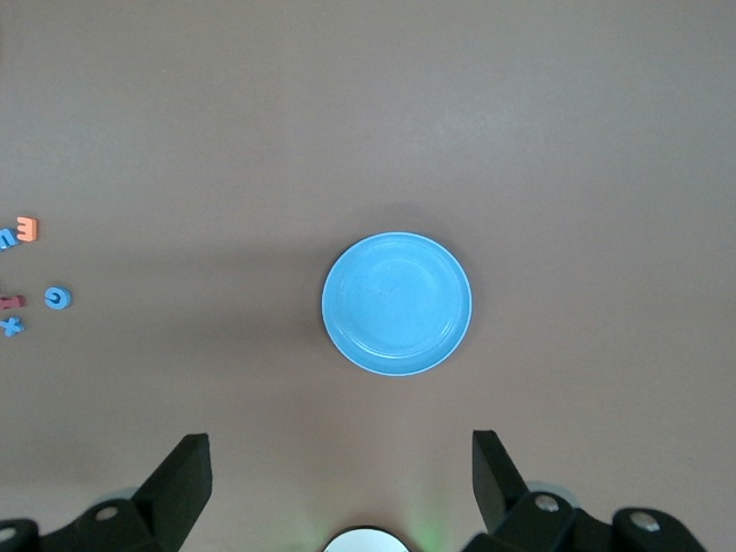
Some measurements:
Q1. To get to the blue plate at (397, 301), must the orange letter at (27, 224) move right or left in the picture?
A1. right

Q2. width of the blue plate at (397, 301) more than 100 mm? Write 1 for yes and 0 for no.
A2. 1

